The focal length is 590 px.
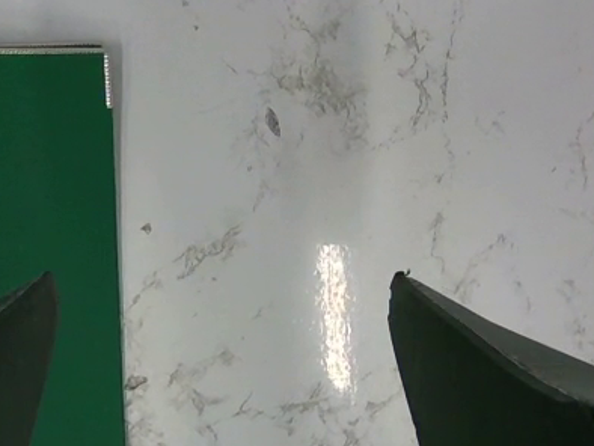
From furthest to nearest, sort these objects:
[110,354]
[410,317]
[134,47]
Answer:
[110,354]
[134,47]
[410,317]

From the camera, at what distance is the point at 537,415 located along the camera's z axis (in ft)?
0.274

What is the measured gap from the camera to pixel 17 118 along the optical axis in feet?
0.848

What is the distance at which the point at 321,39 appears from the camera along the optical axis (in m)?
0.274

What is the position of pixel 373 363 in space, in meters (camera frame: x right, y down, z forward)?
(0.037, 0.070, 0.302)

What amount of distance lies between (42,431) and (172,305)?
3.66 inches

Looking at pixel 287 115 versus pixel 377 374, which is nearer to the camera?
pixel 287 115

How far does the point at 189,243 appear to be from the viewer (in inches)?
11.34

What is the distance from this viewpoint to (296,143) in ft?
0.924

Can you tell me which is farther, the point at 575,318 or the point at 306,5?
the point at 575,318

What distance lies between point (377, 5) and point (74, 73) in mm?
143

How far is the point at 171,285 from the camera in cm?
29.1

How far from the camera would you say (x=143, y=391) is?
0.986 feet

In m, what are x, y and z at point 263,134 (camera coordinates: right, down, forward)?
(-0.017, -0.042, 0.280)

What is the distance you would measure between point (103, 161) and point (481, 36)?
0.184 metres

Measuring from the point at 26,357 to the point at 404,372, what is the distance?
86 mm

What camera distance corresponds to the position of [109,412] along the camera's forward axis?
11.71 inches

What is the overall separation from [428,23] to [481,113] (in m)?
0.048

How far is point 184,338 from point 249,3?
0.545 ft

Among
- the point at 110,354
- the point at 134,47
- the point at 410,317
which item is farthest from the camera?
the point at 110,354

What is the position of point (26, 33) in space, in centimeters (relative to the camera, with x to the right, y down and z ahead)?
(-13.0, -9.1, 26.8)

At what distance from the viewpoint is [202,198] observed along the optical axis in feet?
0.933

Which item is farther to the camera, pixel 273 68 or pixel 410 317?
pixel 273 68
